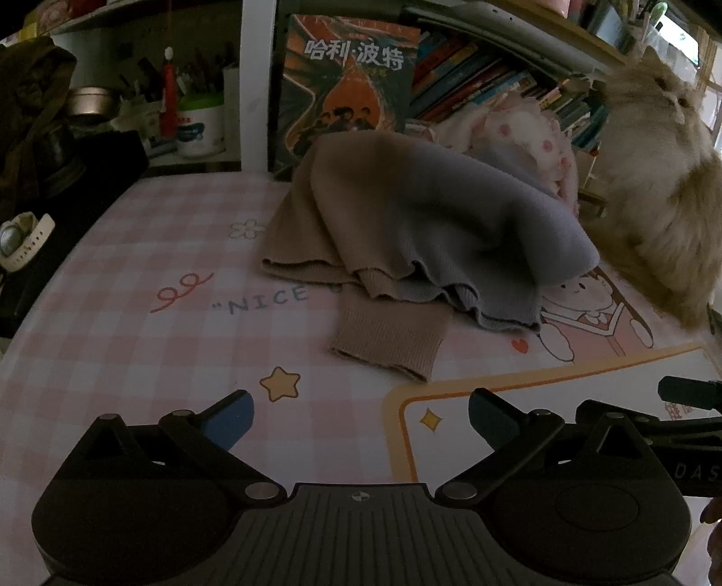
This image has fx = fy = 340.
Relative to the camera, the spot at (146,299) sits at a depth of 23.8 cm.
Relative to the camera, the spot at (400,32) sits at a depth of 30.3 cm.
Relative to the camera, the spot at (150,78) sits at a depth of 42.6 cm.
Relative to the camera, the spot at (289,226) sits at a depth of 30.3 cm.
Relative to the camera, the spot at (297,132) sits at a depth of 37.6 cm.
Relative to the camera, the spot at (332,445) sits at a depth of 18.1 cm.
The picture puts the spot at (497,368) at a depth of 23.7 cm.
